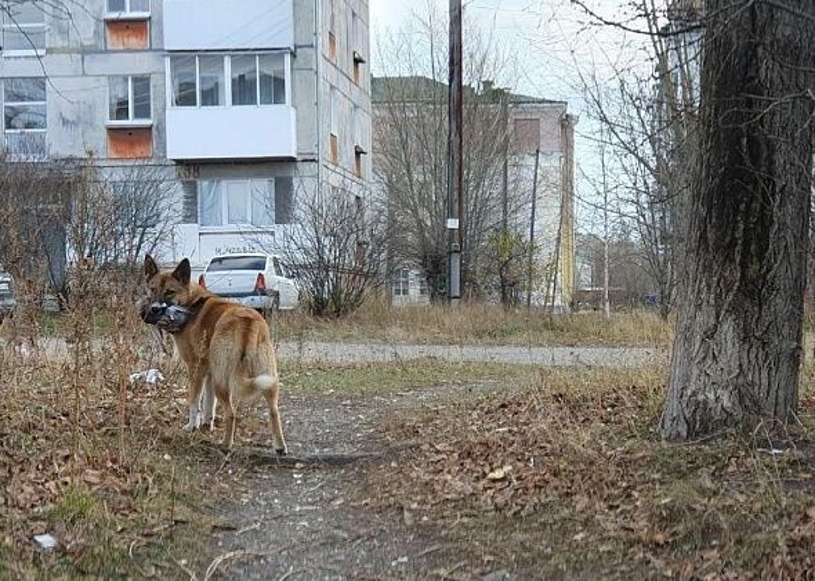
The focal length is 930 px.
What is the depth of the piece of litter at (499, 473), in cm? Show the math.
Edges: (486, 478), (512, 468)
Real span ≈ 16.1 cm
Apparent span = √((512 − 486)² + (478 − 468)²) = 28 px
Depth = focal length × real span / apparent span = 930 × 16.1 / 28 = 534.8 cm
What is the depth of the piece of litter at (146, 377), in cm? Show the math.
Edges: (129, 381), (162, 373)
Real span ≈ 28.2 cm
Apparent span = √((162 − 129)² + (381 − 373)²) = 34 px
Depth = focal length × real span / apparent span = 930 × 28.2 / 34 = 771.4 cm
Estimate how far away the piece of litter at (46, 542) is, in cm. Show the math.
Edges: (34, 541), (57, 541)
Real span ≈ 10.7 cm
Apparent span = 57 − 34 = 23 px
Depth = focal length × real span / apparent span = 930 × 10.7 / 23 = 432.7 cm
